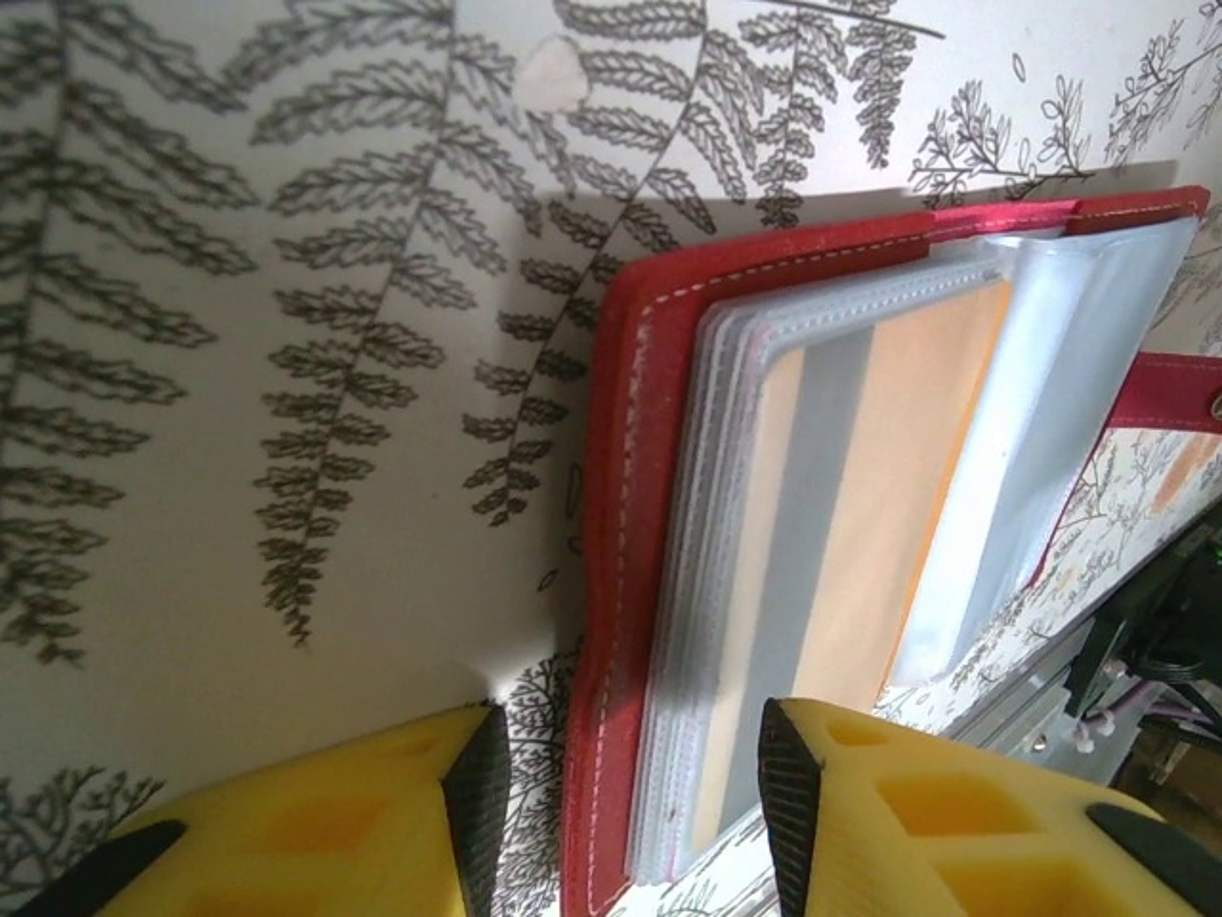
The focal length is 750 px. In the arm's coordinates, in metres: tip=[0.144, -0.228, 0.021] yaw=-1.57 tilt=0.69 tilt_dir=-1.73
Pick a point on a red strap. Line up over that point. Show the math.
Red strap: pixel (1169, 392)
Where the gripper would land: (622, 722)
Error right in the image ≈ 0.166 m
Error up in the image ≈ -0.004 m
Image right, in the arm's axes = (cos(yaw), sin(yaw)) = (cos(-1.57), sin(-1.57)) = (0.001, -1.000)
Image up, in the arm's axes = (-sin(yaw), cos(yaw)) = (1.000, 0.001)
Move = error right × image right + error up × image up = 0.166 × (0.001, -1.000) + (-0.004) × (1.000, 0.001) = (-0.004, -0.166) m
Goal = tip + move = (0.144, -0.228) + (-0.004, -0.166) = (0.140, -0.394) m
Length of the move = √((-0.004)² + (-0.166)²) = 0.166 m
Lined up already (within 0.02 m)? 0.166 ≥ 0.02, so no
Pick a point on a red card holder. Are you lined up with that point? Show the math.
Red card holder: pixel (655, 304)
Where the gripper would land: (622, 722)
Error right in the image ≈ 0.005 m
Error up in the image ≈ 0.054 m
Image right, in the arm's axes = (cos(yaw), sin(yaw)) = (cos(-1.57), sin(-1.57)) = (0.001, -1.000)
Image up, in the arm's axes = (-sin(yaw), cos(yaw)) = (1.000, 0.001)
Move = error right × image right + error up × image up = 0.005 × (0.001, -1.000) + 0.054 × (1.000, 0.001) = (0.054, -0.005) m
Goal = tip + move = (0.144, -0.228) + (0.054, -0.005) = (0.198, -0.233) m
Length of the move = √(0.054² + (-0.005)²) = 0.054 m
Lined up (within 0.02 m)? 0.054 ≥ 0.02, so no
